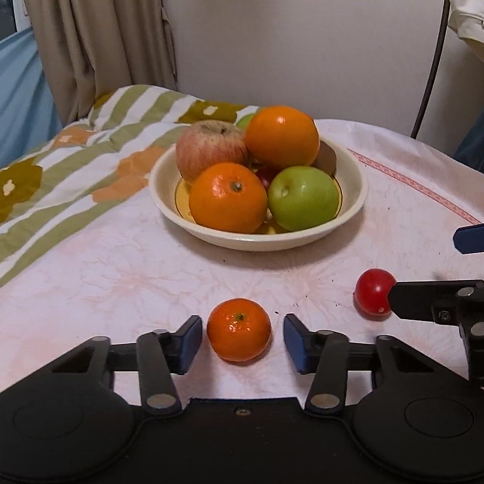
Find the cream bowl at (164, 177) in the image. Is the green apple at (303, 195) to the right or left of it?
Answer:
Right.
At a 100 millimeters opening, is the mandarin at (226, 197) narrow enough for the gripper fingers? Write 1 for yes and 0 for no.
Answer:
1
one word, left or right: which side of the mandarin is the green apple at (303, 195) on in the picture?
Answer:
Right.
